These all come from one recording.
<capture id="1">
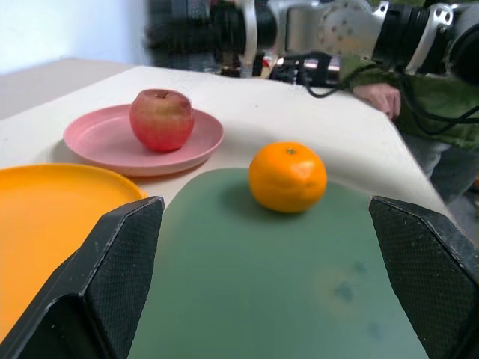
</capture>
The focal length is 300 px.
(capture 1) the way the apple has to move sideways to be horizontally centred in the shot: right.
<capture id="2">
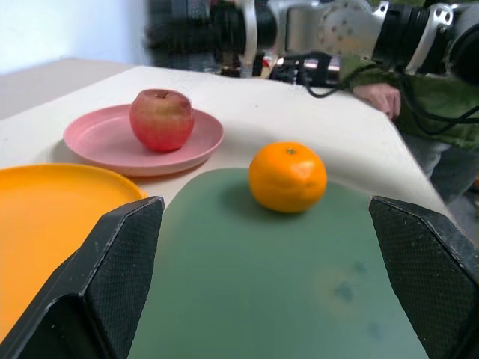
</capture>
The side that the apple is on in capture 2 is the left.
